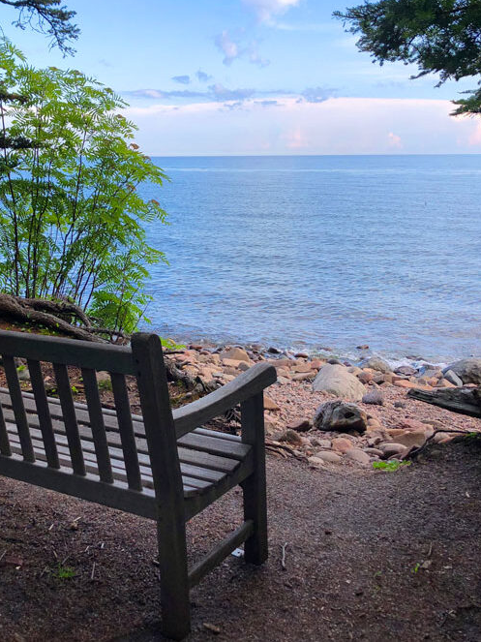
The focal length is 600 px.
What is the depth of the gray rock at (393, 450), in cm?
574.2
